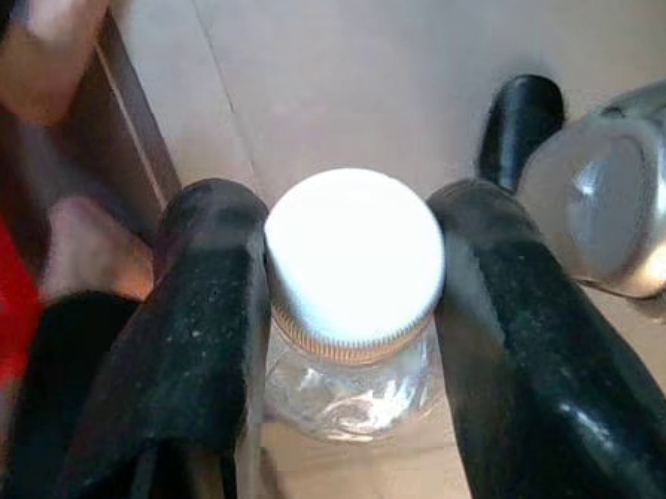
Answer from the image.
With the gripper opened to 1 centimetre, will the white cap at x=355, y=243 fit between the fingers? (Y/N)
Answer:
N
